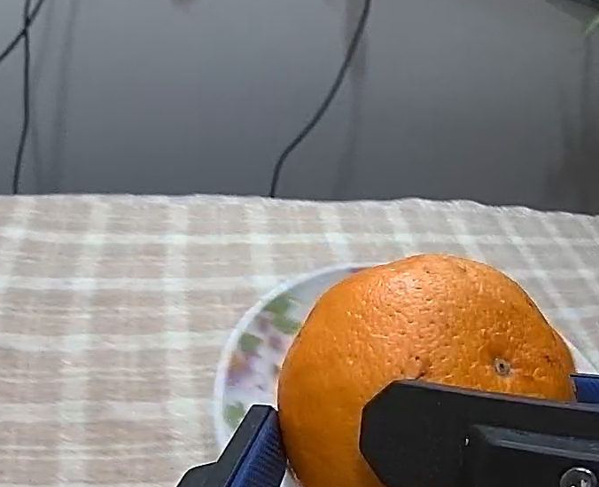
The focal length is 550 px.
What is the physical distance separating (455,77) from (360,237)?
247 mm

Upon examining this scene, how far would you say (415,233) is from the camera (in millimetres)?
358

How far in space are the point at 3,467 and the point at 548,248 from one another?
37.5cm

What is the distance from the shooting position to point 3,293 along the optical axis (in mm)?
248

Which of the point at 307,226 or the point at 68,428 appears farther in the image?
the point at 307,226

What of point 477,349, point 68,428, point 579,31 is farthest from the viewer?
point 579,31

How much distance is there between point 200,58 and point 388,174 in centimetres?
22.9

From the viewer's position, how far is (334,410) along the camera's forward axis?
9.9cm

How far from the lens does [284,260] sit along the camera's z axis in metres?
0.31

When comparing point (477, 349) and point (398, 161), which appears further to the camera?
point (398, 161)

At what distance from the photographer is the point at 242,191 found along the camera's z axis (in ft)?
1.75

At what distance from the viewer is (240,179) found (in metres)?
0.52

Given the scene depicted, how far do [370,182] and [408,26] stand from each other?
0.553ft

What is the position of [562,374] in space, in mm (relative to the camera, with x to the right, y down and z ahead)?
(54, 28, 103)

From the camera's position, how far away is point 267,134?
502 millimetres

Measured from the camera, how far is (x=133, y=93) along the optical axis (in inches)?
17.72

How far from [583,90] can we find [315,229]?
387 millimetres

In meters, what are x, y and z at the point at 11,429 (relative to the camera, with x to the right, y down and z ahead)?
(-0.123, 0.071, 0.193)

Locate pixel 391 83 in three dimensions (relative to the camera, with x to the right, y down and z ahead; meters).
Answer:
(0.082, -0.151, 0.494)

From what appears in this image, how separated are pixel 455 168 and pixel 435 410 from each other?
0.52m

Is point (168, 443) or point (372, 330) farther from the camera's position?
point (168, 443)

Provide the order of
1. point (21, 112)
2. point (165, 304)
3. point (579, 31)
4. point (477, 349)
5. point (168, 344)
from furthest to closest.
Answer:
point (579, 31) → point (21, 112) → point (165, 304) → point (168, 344) → point (477, 349)

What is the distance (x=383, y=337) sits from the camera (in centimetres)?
10.0
